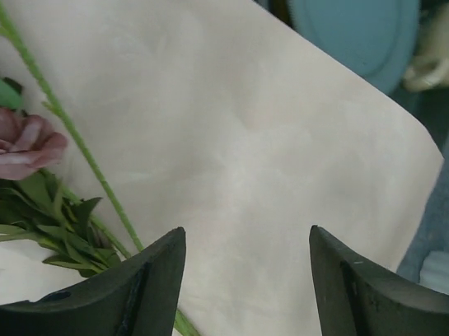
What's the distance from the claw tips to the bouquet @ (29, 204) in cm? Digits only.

14.3

